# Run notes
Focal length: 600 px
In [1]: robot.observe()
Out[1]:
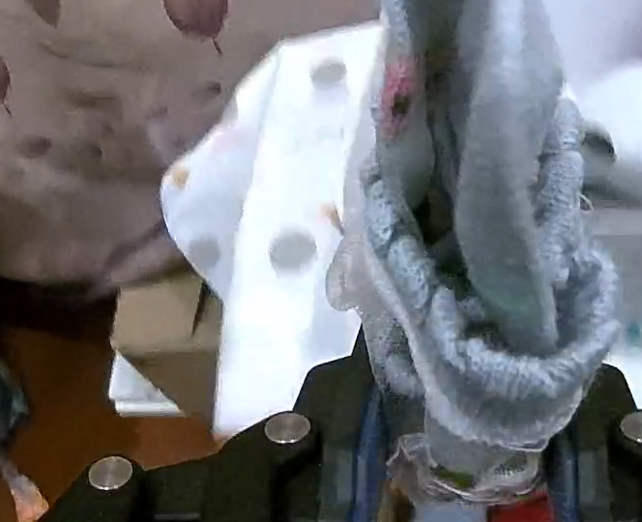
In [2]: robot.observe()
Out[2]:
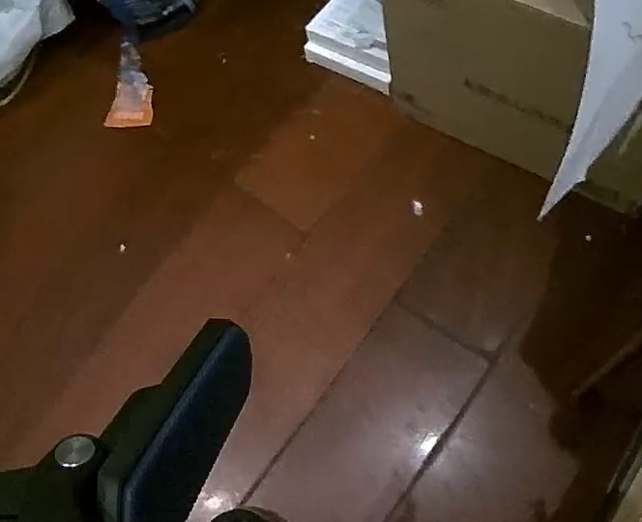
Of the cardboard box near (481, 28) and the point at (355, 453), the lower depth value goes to the cardboard box near (481, 28).
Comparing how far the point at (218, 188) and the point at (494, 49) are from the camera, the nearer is the point at (494, 49).
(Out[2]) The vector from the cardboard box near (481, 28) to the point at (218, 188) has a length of 343 millimetres.
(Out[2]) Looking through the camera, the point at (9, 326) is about 647 millimetres away.
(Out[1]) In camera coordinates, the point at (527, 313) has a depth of 74 millimetres.
